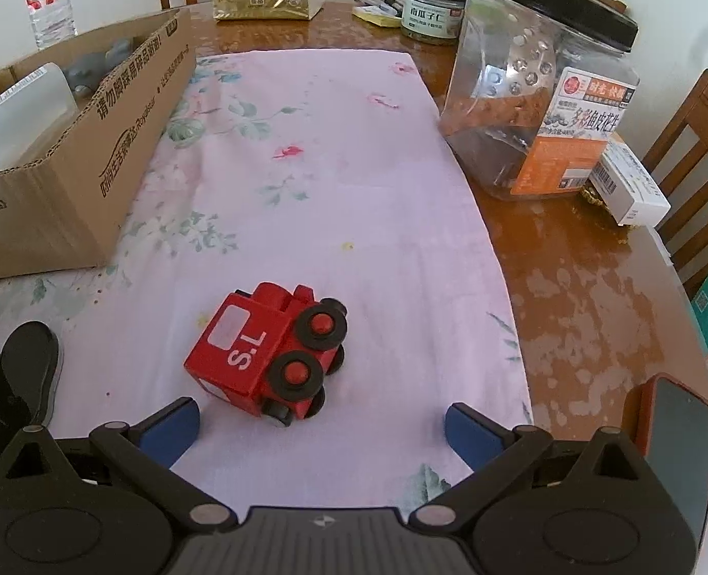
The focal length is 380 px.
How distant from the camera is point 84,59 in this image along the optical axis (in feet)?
0.749

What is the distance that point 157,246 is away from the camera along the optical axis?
0.184 meters

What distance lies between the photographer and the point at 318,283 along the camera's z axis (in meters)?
0.179

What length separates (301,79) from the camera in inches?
11.51

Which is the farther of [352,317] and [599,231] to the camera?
[599,231]

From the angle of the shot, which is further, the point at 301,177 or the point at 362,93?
the point at 362,93

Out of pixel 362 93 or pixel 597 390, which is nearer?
pixel 597 390

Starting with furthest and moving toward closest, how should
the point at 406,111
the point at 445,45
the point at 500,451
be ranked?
the point at 445,45 > the point at 406,111 > the point at 500,451

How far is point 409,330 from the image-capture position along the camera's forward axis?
170mm

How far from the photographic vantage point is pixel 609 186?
0.699ft

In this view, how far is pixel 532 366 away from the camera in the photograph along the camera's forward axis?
0.546 feet

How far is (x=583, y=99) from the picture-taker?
6.38 inches

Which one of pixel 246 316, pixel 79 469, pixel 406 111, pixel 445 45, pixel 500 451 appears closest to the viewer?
pixel 79 469

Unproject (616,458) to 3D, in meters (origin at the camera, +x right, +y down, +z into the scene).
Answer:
(0.063, 0.038, 0.068)

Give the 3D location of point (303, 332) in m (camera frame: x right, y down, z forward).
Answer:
(-0.016, 0.015, 0.123)

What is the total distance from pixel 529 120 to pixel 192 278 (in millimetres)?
211

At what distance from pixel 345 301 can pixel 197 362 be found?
77 millimetres

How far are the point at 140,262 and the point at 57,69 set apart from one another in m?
0.159

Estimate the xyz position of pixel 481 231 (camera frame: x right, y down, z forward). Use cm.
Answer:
(7.2, -3.2, 20.8)

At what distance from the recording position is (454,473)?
137 millimetres

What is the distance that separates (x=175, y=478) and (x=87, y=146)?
158 millimetres

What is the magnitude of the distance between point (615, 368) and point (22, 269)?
0.334 metres

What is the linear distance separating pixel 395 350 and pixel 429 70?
29.9 centimetres
